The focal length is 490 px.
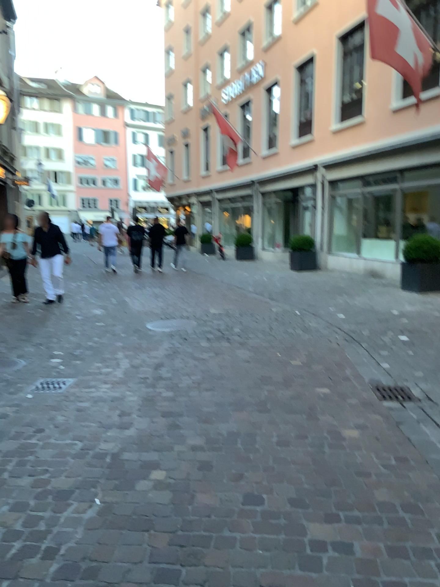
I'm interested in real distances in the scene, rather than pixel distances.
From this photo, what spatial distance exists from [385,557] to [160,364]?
2.99m

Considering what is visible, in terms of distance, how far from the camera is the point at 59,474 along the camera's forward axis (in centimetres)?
262

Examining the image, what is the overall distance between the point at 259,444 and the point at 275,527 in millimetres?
859

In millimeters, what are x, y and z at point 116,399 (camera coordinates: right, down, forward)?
(-793, 868, 3777)

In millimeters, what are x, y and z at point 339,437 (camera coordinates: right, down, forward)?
(764, 960, 3100)

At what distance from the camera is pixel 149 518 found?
221cm

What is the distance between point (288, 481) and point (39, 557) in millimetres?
1246

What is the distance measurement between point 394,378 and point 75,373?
2.88 m

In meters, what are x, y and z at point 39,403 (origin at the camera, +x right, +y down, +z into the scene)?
(-1.38, 0.89, 3.74)

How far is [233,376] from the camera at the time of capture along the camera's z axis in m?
4.29

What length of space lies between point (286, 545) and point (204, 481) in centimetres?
66

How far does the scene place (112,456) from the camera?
2812 millimetres

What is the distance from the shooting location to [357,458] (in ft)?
9.26

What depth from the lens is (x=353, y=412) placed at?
3.56 meters

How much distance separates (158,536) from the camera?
2.06 m

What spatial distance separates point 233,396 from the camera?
383 centimetres

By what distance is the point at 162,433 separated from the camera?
313 cm
